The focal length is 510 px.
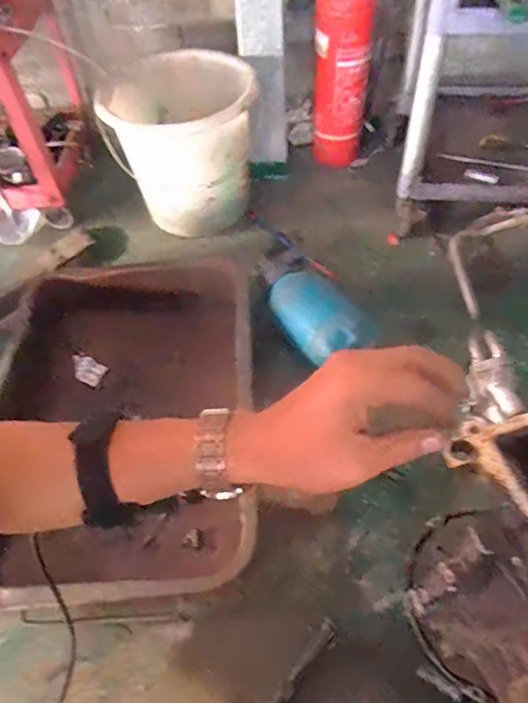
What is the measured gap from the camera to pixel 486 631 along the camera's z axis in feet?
2.09

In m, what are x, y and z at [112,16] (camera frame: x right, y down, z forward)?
(-0.344, -0.759, 1.149)

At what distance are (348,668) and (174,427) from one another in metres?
0.50

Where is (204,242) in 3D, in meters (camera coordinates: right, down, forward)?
(-0.136, -0.249, 1.162)

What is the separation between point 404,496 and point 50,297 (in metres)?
0.72

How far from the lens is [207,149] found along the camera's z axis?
1.01 m

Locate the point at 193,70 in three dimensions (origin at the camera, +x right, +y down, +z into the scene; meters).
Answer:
(-0.149, -0.598, 1.078)

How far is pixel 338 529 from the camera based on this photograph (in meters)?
0.74

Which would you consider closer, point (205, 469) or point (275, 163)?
point (205, 469)

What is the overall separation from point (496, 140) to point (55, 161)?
97.8 cm

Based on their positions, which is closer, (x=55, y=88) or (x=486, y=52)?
(x=486, y=52)

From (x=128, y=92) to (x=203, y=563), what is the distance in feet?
2.98

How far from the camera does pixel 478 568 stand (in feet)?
2.20

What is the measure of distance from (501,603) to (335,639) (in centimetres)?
21.7

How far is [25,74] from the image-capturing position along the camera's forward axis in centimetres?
120.3

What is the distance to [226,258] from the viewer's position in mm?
1182

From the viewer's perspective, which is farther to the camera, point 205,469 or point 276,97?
point 276,97

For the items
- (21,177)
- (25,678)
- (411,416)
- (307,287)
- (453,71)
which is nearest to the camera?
(411,416)

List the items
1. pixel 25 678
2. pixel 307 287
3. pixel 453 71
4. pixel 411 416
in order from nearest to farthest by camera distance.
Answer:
pixel 411 416
pixel 25 678
pixel 307 287
pixel 453 71

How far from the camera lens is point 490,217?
1011mm

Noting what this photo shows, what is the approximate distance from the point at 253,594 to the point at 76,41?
1306 mm

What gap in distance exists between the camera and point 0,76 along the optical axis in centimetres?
94.6

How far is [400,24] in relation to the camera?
114.8cm
